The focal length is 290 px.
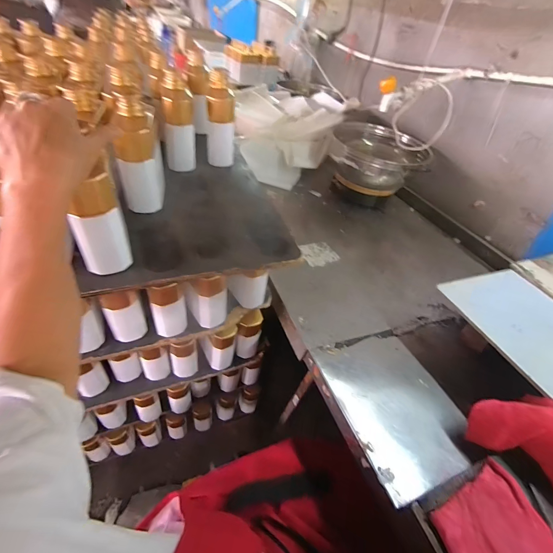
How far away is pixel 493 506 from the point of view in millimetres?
413

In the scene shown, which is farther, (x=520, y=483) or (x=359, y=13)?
(x=359, y=13)

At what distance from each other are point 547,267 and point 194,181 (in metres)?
0.807

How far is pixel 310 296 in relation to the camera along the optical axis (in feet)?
2.253

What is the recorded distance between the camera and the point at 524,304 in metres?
0.611

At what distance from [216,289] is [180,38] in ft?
8.027

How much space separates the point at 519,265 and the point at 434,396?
0.373 meters

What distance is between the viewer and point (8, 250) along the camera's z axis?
233 mm

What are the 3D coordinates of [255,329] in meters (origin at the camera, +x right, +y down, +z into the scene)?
(-0.049, 0.111, 0.639)

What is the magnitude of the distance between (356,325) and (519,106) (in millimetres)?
730

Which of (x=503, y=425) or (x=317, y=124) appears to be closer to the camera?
(x=503, y=425)

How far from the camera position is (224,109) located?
527mm

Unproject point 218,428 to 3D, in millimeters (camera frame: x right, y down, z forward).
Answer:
(-200, 501, 1001)

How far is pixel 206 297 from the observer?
48.0 cm

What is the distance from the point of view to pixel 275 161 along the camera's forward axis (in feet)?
3.148

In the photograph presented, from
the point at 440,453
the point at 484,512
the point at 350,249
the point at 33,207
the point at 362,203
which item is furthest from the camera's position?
the point at 362,203

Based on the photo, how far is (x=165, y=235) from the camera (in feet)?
1.458

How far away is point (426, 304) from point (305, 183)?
1.859ft

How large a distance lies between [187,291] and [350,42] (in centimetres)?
134.1

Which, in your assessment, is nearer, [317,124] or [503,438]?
[503,438]

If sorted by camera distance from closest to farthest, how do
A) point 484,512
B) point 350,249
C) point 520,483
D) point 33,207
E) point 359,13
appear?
point 33,207 < point 484,512 < point 520,483 < point 350,249 < point 359,13

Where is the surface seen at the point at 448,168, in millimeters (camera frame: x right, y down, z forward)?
(556, -355, 990)

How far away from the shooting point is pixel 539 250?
806mm
